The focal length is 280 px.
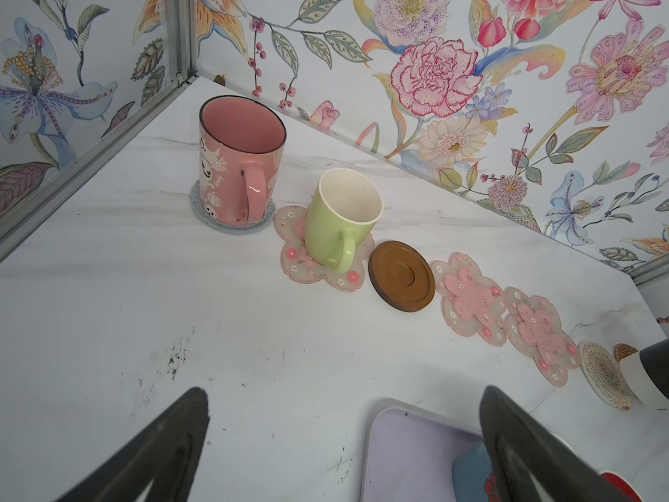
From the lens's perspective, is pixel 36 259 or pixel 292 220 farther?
pixel 292 220

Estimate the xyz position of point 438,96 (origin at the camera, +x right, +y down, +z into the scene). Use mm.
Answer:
(201, -277, 528)

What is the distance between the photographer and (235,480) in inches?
9.63

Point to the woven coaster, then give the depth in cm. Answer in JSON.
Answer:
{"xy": [602, 377], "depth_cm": 46.3}

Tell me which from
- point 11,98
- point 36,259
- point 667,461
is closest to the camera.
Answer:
point 36,259

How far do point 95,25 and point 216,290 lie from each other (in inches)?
13.89

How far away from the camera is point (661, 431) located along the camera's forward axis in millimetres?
450

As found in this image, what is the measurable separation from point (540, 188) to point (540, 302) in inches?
10.66

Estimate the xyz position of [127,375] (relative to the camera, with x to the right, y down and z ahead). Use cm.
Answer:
(-18.1, 10.2, 25.7)

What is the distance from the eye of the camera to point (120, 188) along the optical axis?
347 millimetres

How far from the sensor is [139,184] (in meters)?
0.359

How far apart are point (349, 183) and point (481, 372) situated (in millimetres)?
303

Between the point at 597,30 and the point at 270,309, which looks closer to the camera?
the point at 270,309

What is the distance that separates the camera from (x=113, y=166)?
0.359 m

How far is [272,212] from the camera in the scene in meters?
0.404

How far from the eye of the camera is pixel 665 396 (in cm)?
39.4

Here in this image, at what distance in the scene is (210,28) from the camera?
19.87 inches

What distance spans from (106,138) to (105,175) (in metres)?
0.138
